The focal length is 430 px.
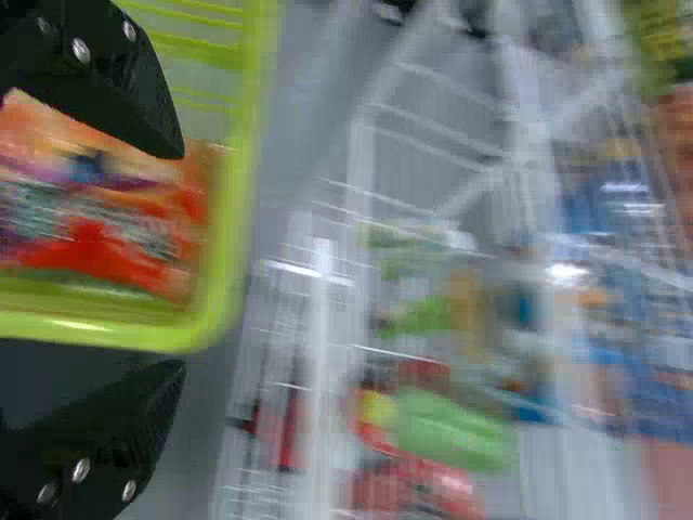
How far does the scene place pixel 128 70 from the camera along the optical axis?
11.1cm

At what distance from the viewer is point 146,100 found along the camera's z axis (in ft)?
0.401

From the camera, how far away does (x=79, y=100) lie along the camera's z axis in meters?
0.110

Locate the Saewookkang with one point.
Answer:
(109, 217)

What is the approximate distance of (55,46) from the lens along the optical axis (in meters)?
0.087

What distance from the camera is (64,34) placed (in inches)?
3.49

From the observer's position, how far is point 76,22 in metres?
0.092

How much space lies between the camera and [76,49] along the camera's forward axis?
0.300 feet

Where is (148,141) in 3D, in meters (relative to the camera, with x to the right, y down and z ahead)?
(-0.065, -0.038, 0.137)

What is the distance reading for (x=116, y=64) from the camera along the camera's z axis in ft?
0.350
